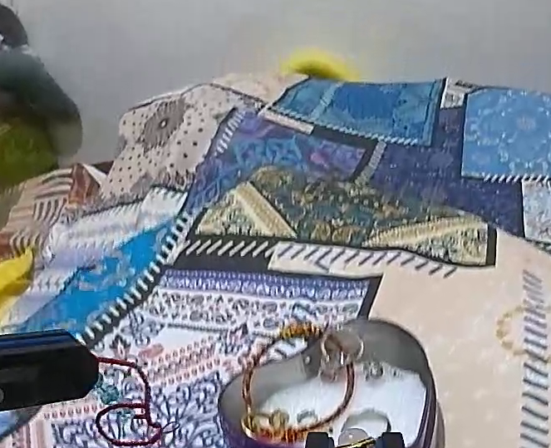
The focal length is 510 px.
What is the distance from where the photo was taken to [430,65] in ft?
4.605

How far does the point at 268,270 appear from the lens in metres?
0.369

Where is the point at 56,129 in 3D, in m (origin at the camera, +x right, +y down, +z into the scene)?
(-0.837, -0.389, 1.833)

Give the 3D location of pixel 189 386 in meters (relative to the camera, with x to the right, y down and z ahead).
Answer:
(-0.052, 0.094, 0.291)

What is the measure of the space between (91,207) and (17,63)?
118.9cm

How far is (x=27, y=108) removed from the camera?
1671mm

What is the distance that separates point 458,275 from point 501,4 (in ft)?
4.039

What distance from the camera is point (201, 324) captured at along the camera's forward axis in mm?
342

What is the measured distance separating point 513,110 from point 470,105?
0.238 feet

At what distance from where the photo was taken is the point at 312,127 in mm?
775

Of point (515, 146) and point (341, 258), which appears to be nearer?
point (341, 258)

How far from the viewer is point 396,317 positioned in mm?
297

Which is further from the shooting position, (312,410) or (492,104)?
(492,104)

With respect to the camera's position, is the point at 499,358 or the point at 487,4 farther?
the point at 487,4

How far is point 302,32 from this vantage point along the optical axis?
1468 mm

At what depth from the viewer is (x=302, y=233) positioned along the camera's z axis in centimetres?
39.2

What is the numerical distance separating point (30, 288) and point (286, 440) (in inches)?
21.68

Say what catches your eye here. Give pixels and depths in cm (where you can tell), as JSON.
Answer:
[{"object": "red cord bracelet", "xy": [129, 414]}, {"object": "heart-shaped purple tin", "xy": [428, 405], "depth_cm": 18.9}]
